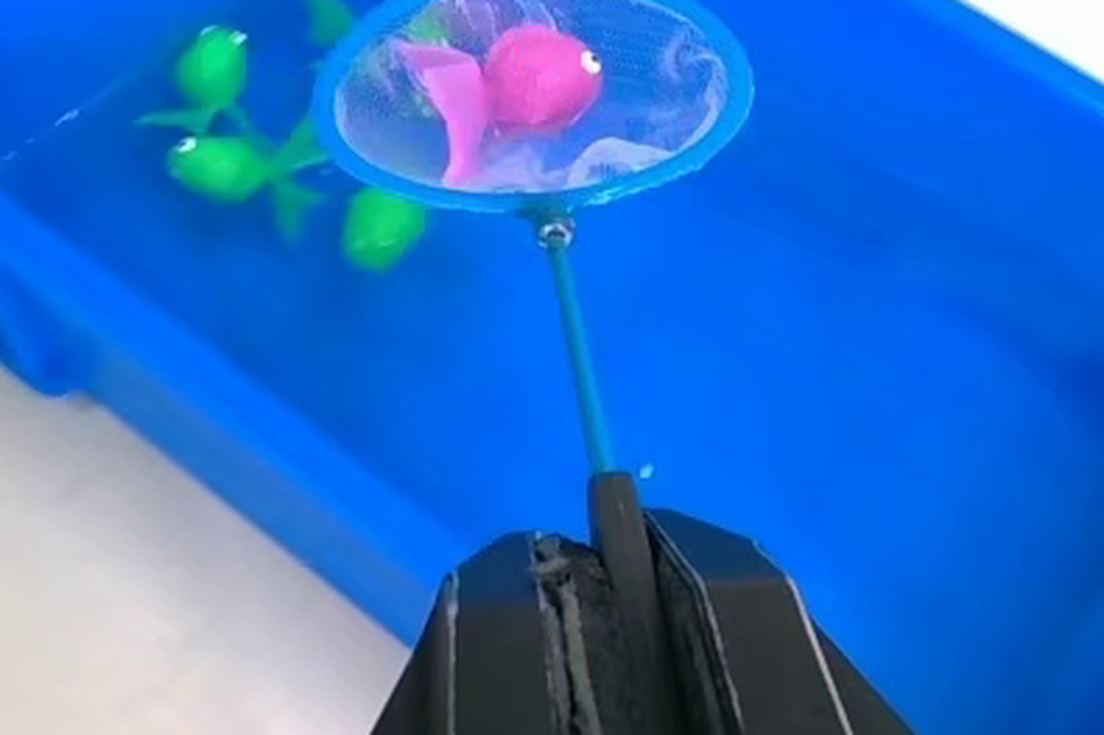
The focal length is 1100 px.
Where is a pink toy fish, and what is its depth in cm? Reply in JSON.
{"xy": [535, 82], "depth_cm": 18.9}
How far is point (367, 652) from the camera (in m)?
0.263
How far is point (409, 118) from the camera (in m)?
0.195
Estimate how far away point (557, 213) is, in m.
0.193
